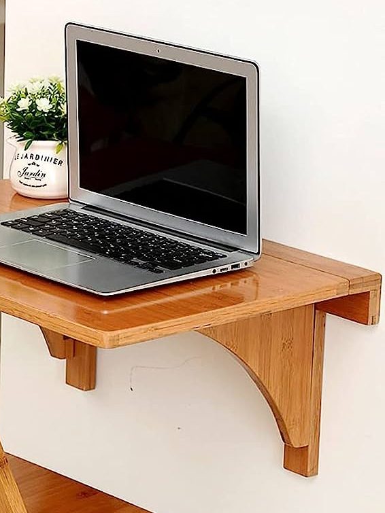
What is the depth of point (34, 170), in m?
2.131
